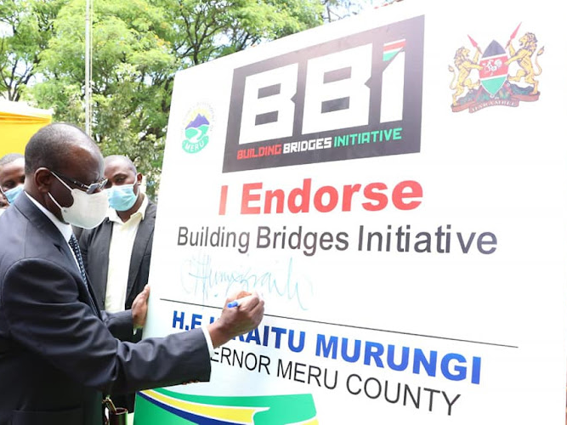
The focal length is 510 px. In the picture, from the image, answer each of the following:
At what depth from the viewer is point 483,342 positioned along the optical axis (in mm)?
1250

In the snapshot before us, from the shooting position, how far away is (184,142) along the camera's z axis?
2119mm

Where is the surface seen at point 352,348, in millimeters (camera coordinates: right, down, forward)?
(199, 395, 1469)

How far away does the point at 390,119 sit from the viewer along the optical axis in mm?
1495

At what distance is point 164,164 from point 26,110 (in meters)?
3.89

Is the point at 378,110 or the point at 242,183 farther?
the point at 242,183

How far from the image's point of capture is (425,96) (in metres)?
1.44

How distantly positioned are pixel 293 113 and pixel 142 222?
1567 mm

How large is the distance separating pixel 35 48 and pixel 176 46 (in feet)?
10.9

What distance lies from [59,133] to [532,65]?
137 centimetres

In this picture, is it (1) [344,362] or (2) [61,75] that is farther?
(2) [61,75]

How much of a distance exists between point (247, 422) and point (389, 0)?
1.55 metres

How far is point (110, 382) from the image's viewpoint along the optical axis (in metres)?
1.43

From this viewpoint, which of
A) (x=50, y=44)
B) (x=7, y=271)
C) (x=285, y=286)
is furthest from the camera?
(x=50, y=44)

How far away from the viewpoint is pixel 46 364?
1491mm

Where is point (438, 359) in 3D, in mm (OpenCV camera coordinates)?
(400, 379, 1313)

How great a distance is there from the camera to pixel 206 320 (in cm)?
185

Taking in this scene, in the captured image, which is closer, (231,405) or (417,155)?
(417,155)

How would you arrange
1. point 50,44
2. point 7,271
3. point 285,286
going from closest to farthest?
point 7,271 → point 285,286 → point 50,44

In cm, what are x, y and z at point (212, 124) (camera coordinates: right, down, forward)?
(-28, -35, 201)

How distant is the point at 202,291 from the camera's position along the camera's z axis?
1891 mm

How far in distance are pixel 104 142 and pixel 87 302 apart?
32.9ft

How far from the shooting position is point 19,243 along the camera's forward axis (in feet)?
4.81
